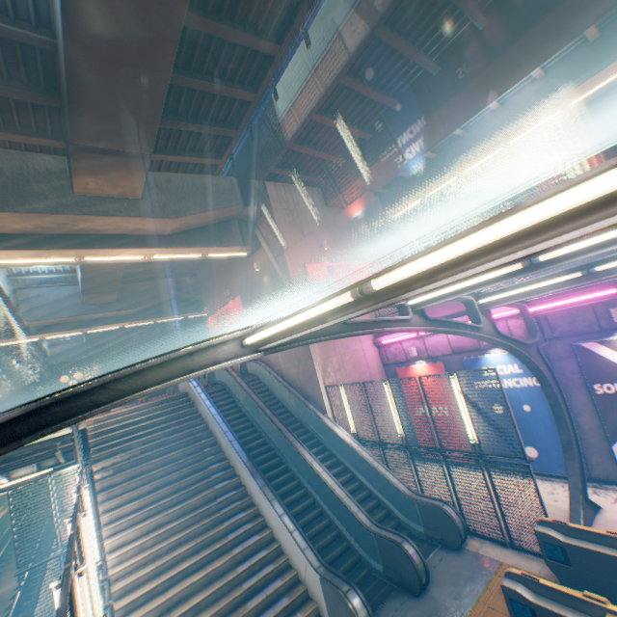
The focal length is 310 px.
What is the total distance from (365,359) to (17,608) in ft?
63.8

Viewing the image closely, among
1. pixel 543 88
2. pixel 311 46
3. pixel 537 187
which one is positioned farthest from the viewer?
pixel 537 187

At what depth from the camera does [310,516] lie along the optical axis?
33.3ft

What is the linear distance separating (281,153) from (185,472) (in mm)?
13436

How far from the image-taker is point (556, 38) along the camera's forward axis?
964 centimetres

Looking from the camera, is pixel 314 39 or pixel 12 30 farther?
pixel 314 39

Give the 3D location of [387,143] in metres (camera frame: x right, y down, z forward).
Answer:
(3.42, -7.21, 13.45)

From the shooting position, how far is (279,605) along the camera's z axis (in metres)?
7.55

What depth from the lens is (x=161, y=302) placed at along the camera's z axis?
25.6 m

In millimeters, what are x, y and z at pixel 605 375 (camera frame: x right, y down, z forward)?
(8925, 2011, 9258)

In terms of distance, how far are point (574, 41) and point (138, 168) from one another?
17.1m

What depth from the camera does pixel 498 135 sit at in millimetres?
14766

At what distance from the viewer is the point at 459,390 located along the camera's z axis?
880 cm

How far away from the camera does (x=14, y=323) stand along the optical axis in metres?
19.4

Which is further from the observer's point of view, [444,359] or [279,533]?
[444,359]

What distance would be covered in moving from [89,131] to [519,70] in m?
13.8

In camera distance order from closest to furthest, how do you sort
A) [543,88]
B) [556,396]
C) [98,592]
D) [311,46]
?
[98,592] < [556,396] < [311,46] < [543,88]

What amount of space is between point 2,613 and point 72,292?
16968 mm

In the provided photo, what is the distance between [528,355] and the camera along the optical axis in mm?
9047

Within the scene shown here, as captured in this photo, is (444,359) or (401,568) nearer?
(401,568)

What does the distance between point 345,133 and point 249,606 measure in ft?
54.7

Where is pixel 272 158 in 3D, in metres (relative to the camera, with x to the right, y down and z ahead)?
(-1.69, -7.03, 14.46)

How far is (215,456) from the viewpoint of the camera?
11.5 m
